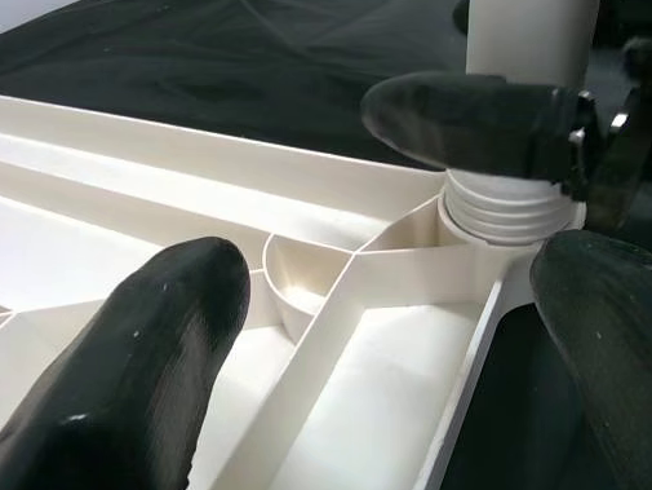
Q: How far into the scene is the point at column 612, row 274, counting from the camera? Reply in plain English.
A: That's 7 cm.
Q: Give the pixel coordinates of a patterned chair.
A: I can't find the patterned chair in this picture.
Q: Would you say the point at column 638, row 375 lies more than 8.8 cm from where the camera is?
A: nope
